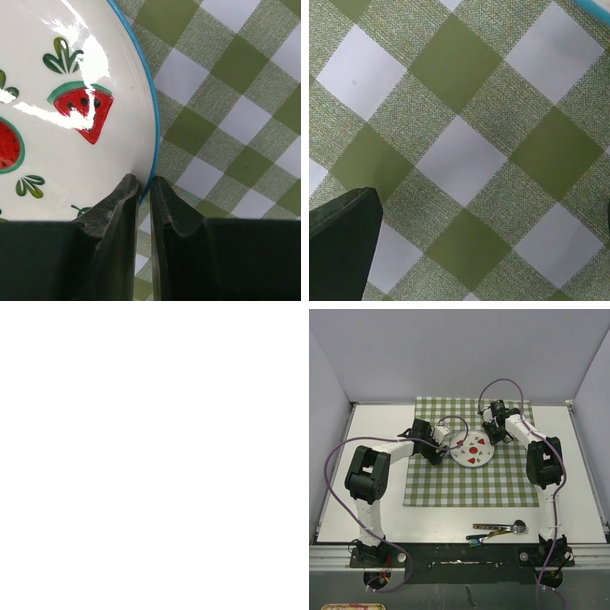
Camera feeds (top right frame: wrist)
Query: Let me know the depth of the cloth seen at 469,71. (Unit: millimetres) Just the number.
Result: 146
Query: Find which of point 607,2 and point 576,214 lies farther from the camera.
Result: point 576,214
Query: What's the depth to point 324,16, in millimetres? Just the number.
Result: 152
